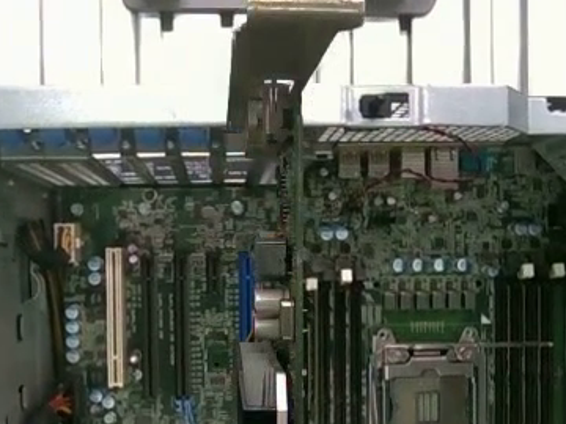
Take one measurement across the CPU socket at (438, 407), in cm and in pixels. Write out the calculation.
Actual size ~ 7.6 cm
Endpoints: (370, 409), (486, 407)
Size in the image = sqrt((486 - 370)**2 + (409 - 407)**2) = 116 px
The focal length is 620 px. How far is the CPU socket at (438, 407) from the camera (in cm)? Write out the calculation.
Distance = focal length * actual size / size in the image = 620 * 7.6 / 116 = 40.6 cm
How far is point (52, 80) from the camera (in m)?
0.410
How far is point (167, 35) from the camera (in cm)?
41.1
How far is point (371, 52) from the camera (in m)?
0.414
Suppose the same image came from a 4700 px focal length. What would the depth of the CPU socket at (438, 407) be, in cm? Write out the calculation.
Distance = focal length * actual size / size in the image = 4700 * 7.6 / 116 = 307.9 cm
